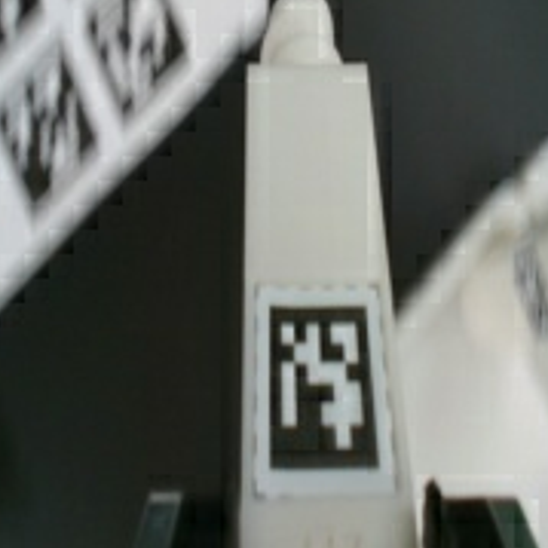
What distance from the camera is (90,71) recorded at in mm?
295

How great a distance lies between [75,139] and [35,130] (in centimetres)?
2.3

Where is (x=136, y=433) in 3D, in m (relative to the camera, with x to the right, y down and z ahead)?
(-0.078, 0.051, 0.280)

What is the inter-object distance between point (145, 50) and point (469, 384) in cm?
22.1

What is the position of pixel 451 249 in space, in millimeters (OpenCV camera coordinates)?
(105, -8, 282)

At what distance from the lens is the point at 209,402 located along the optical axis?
280 mm

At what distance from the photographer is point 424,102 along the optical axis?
0.951 feet

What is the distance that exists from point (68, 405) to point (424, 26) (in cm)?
24.5

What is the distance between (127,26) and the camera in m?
0.296

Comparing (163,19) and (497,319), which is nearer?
(497,319)

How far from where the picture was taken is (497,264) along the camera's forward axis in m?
0.252

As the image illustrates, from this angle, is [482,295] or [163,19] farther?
[163,19]

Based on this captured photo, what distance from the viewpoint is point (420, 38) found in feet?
0.961

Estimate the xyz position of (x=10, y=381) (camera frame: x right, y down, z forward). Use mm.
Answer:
(-149, 34, 284)

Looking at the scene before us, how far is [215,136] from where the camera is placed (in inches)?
11.46

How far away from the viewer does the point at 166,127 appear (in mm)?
292

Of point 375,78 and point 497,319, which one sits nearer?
point 497,319

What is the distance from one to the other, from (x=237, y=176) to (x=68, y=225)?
0.099 meters

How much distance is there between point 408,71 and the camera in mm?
292

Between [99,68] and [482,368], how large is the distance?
24.6 cm

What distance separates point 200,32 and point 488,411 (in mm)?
211
